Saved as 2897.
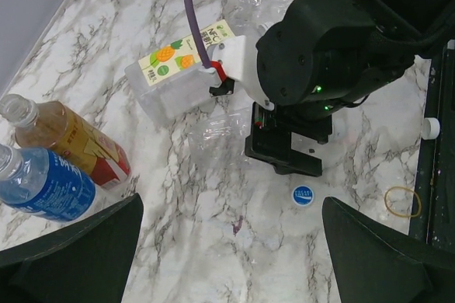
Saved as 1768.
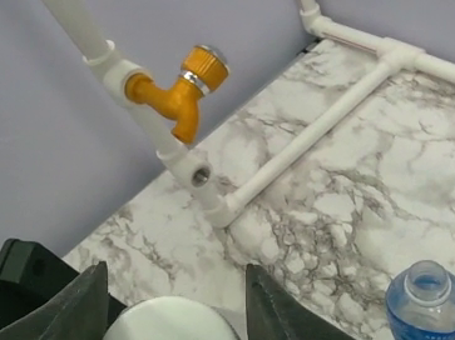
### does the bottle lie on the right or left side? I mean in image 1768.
Right.

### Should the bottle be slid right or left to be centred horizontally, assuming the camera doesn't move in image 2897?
Right.

